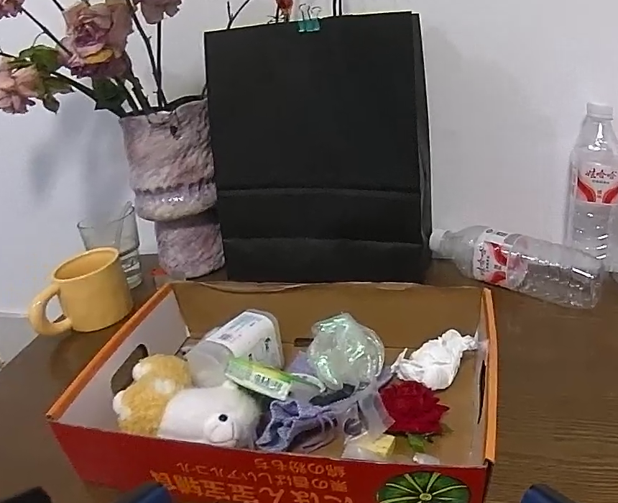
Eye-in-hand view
Is the distance from the camera to pixel <29, 62> smaller than the distance from the camera to pixel <234, 351>? True or false?
Answer:
false
the camera and pixel <184, 333> more than 51 inches apart? True or false?
Answer:
false
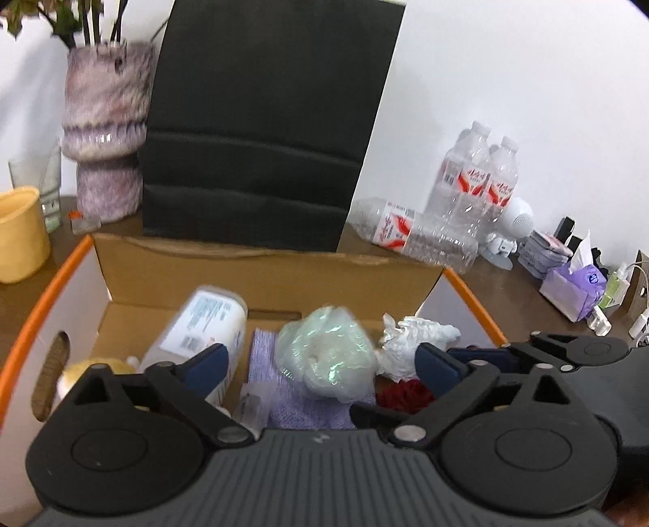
Is the distance from the camera to pixel <158, 377> smaller than the distance from the camera to pixel <482, 264>? True or false?
Answer:
true
the camera and pixel <157, 204> more than 20 inches apart? True or false?
Answer:
false
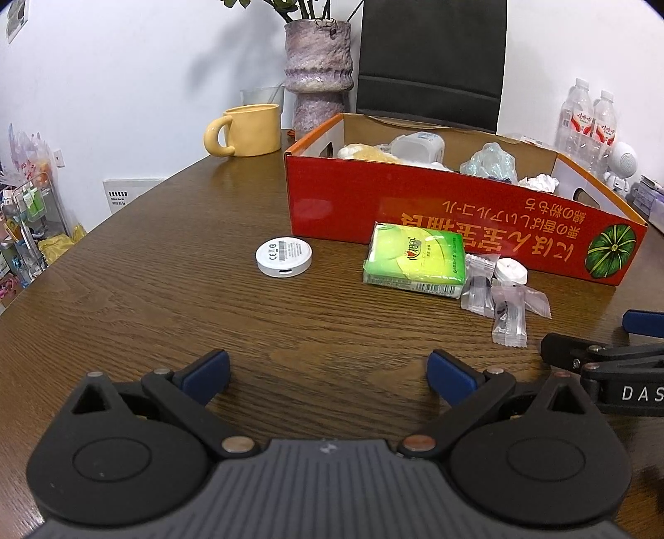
Is the distance from the camera to pixel <254, 95> smaller than the distance from the camera to pixel <573, 297>? True or false?
Answer:
false
the camera and pixel <592, 309> more than 20 inches apart? True or false?
Answer:
false
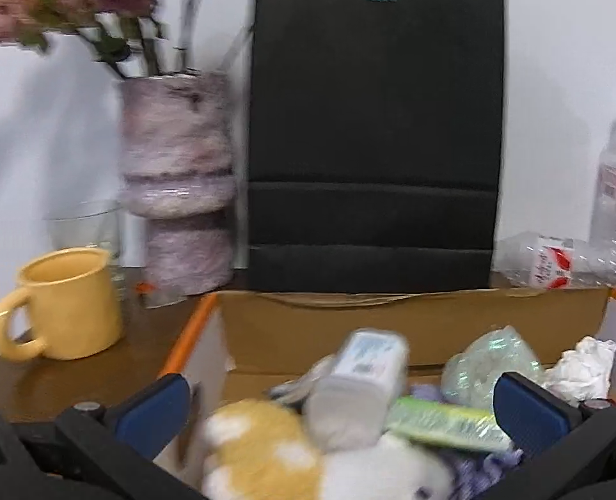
Is the distance from the camera to pixel <540, 44> smaller than the distance from the camera to pixel <480, 89>? True or false?
Answer:
false
the camera and pixel <613, 82> more than 10 inches apart? True or false?
Answer:
true
